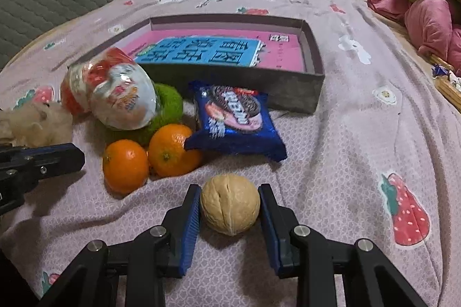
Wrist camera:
Q: Determine if the open grey box at [299, 90] sits right or left of the green scrubber in the picture.
A: right
Q: To end up at the tan walnut, should the open grey box at [299, 90] be nudged left or right?
A: left
Q: With an aperture of 0.06 m, is the gripper too narrow for the tan walnut?
A: no
Q: If a person carried the tan walnut to the open grey box at [299, 90], would they be moving it farther from the camera or closer to the camera?
A: farther
